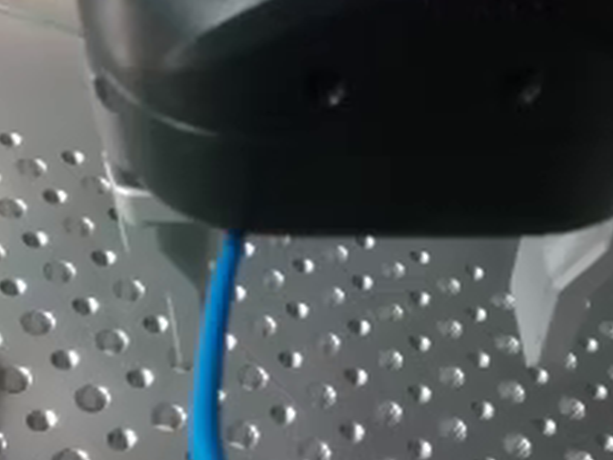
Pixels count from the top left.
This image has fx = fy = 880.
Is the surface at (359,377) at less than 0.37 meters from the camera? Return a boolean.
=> true
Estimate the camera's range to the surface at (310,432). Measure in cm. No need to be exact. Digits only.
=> 24
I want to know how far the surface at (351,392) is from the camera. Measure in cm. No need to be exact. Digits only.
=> 25
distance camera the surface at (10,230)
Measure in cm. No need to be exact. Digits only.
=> 26
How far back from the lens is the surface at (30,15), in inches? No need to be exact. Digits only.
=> 13
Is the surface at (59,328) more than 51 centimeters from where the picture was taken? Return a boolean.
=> false
